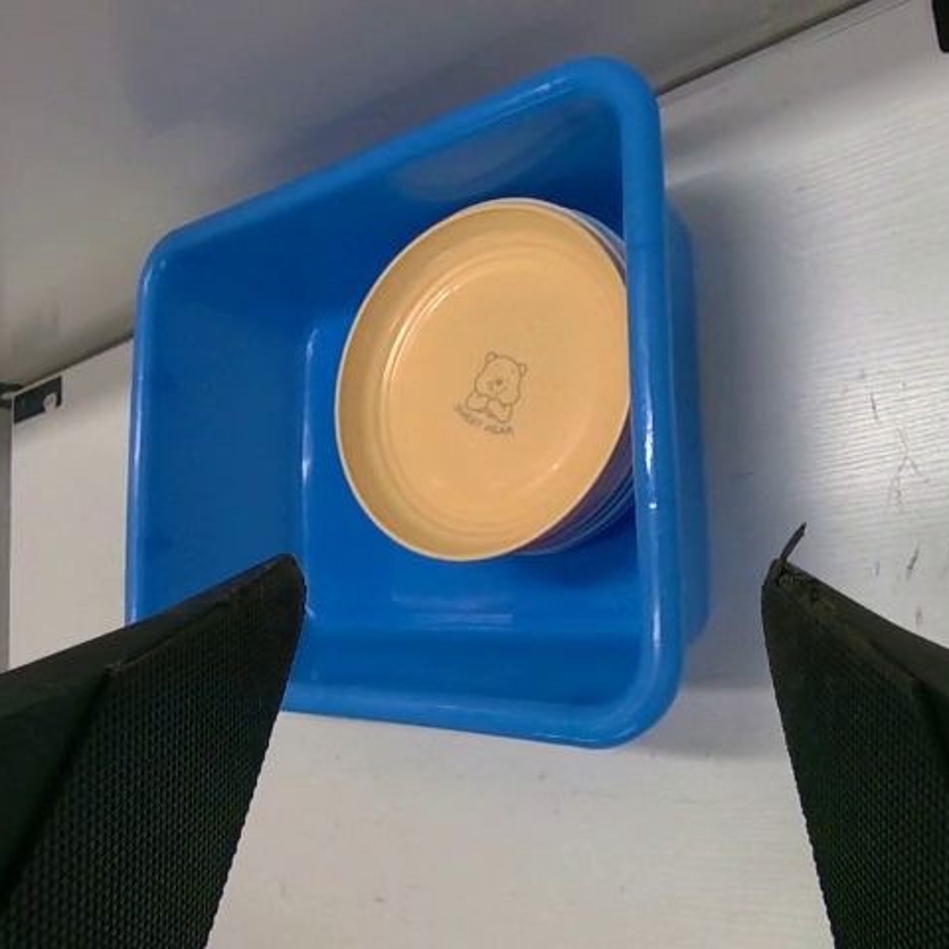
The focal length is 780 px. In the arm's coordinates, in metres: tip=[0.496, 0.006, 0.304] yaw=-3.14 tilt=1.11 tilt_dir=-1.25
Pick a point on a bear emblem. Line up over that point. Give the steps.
Bear emblem: pixel (495, 394)
Where the gripper would land: (855, 583)
Gap right in the image ~ -0.178 m
Gap up in the image ~ 0.105 m
Image right, in the arm's axes = (cos(yaw), sin(yaw)) = (cos(-3.14), sin(-3.14)) = (-1.000, -0.002)
Image up, in the arm's axes = (-sin(yaw), cos(yaw)) = (0.002, -1.000)
Move = gap right * image right + gap up * image up = -0.178 * (-1.000, -0.002) + 0.105 * (0.002, -1.000) = (0.178, -0.105) m
Target = tip + move = (0.496, 0.006) + (0.178, -0.105) = (0.674, -0.099) m
Distance to move = sqrt(0.178**2 + (-0.105)**2) = 0.207 m
Lined up to begin with (within 0.02 m)? 0.207 >= 0.02, so no
